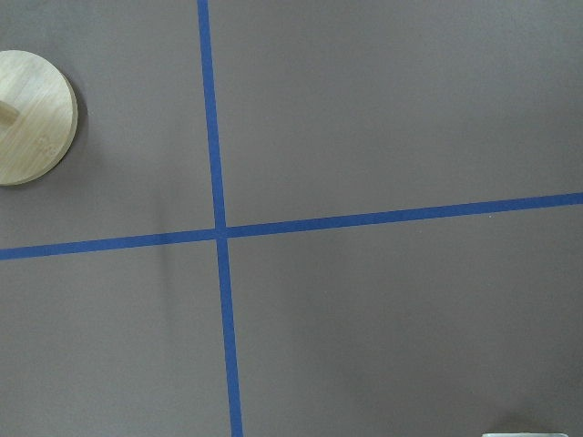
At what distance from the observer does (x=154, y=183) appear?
0.391 meters

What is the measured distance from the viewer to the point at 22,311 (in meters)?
0.387

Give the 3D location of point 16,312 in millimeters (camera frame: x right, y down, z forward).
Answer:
(-252, 84, 387)

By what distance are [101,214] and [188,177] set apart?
87 mm

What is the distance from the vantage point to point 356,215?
1.251 ft

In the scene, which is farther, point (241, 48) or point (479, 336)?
point (241, 48)

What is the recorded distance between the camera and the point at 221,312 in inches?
14.95

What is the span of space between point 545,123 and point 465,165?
81 millimetres

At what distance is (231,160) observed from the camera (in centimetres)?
39.0

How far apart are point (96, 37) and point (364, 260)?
12.97 inches

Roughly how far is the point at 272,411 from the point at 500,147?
310mm

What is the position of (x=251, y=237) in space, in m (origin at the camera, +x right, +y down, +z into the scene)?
(-0.036, 0.015, 0.384)

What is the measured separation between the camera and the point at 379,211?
38.1 centimetres

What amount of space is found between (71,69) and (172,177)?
144 millimetres

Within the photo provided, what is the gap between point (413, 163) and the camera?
15.07 inches

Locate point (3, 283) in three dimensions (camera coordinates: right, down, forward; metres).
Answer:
(-0.267, 0.058, 0.390)

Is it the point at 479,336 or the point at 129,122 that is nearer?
the point at 479,336

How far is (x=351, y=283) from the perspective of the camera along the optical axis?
0.377 m

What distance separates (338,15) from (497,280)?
282 millimetres

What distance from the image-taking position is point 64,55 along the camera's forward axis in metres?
0.404
